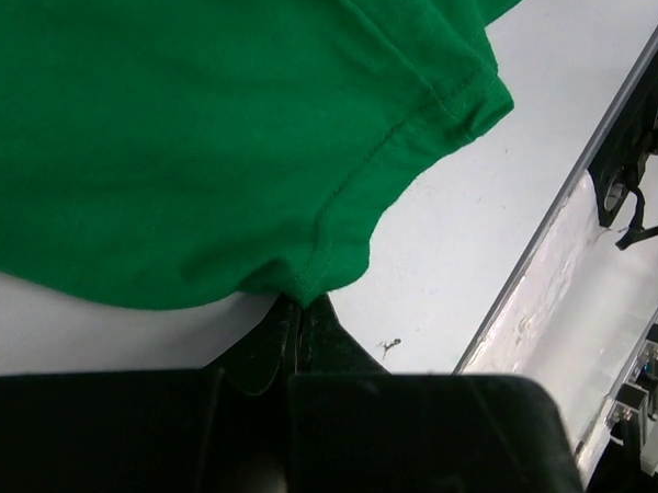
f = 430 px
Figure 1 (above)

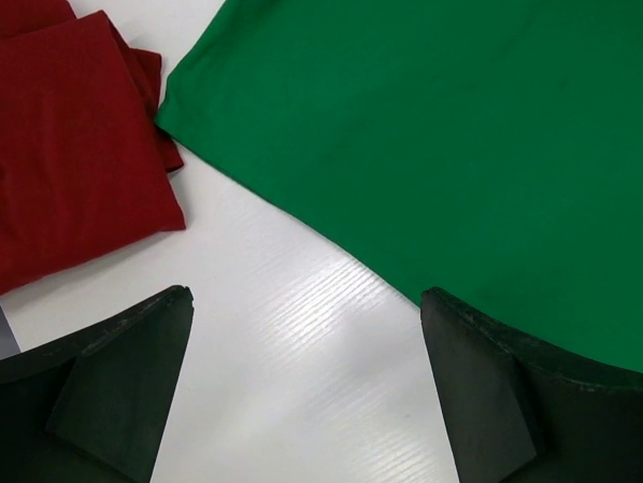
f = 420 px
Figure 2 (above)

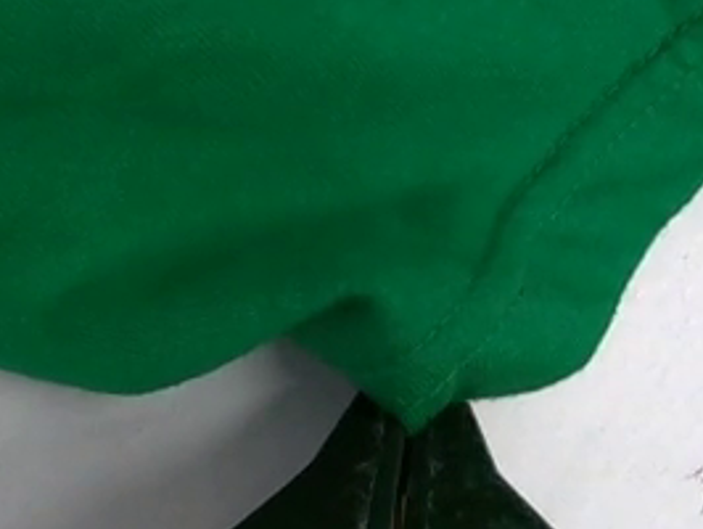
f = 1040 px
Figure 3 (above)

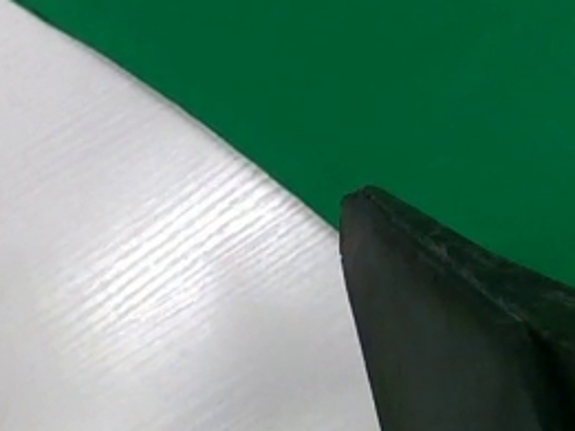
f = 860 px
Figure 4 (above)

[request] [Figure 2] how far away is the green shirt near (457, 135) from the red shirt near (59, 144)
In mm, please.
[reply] Around 303 mm
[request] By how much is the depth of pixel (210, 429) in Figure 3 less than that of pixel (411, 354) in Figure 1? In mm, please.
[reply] 77 mm
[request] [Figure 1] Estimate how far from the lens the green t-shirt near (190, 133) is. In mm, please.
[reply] Around 104 mm
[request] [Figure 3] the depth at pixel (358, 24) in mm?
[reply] Around 126 mm
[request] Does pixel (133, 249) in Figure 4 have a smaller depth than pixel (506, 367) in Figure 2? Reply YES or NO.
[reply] NO
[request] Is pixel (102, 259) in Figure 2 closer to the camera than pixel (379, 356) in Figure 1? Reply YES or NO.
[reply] NO
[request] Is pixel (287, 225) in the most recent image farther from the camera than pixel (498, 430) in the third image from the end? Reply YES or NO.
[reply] YES
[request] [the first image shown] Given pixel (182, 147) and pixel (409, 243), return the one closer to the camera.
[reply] Pixel (182, 147)
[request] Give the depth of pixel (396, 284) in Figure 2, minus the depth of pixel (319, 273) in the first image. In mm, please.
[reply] 169 mm
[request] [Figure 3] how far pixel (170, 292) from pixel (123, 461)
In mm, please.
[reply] Around 25 mm
